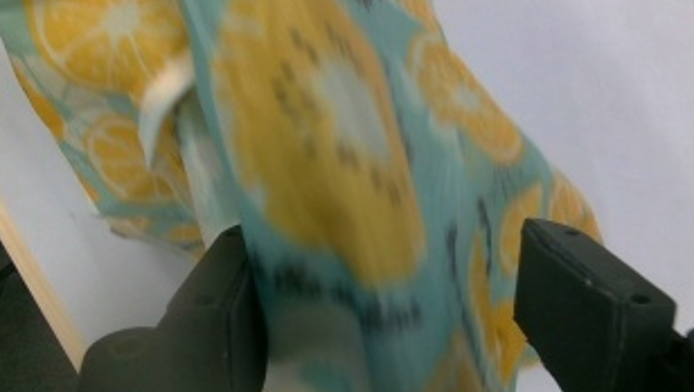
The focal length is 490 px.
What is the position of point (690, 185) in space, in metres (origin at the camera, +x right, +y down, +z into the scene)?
(0.231, -0.007, 0.326)

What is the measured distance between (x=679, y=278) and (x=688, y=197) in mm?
55

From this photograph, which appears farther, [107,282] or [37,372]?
[37,372]

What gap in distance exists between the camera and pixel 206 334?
0.067 meters

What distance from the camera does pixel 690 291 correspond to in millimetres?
323

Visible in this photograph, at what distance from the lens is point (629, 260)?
32.4cm

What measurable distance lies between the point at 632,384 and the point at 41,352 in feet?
1.683

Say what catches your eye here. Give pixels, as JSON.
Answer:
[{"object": "cloth", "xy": [350, 181]}]

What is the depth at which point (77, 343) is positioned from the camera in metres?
0.324

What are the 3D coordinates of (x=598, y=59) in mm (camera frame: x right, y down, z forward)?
(168, -91, 329)

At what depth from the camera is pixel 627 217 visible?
1.066ft

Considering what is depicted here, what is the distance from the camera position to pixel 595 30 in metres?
0.330

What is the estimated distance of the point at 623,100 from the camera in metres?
0.328

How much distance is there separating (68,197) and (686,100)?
0.417 m

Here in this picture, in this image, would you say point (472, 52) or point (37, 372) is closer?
point (472, 52)

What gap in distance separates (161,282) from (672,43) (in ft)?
1.235

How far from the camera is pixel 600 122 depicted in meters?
0.327
